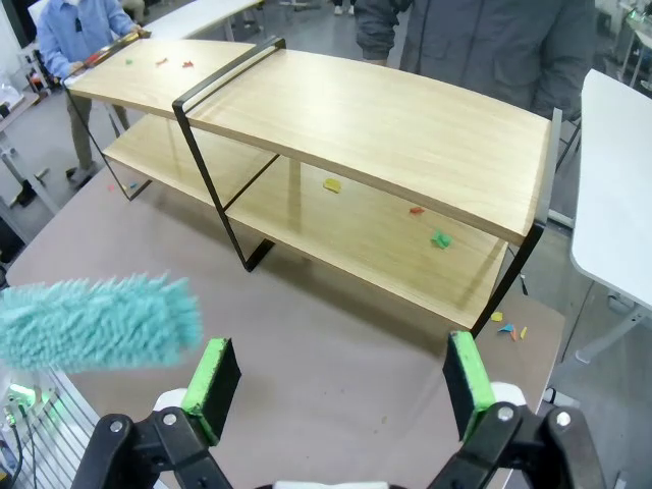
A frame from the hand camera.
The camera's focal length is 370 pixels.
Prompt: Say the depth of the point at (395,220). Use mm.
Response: 515 mm

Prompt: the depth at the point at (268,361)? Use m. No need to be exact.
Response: 0.58 m

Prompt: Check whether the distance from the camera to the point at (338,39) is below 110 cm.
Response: no

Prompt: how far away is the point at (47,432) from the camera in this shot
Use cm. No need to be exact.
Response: 62 cm

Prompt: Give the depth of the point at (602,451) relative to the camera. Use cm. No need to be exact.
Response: 93 cm

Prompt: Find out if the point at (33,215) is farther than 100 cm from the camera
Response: yes

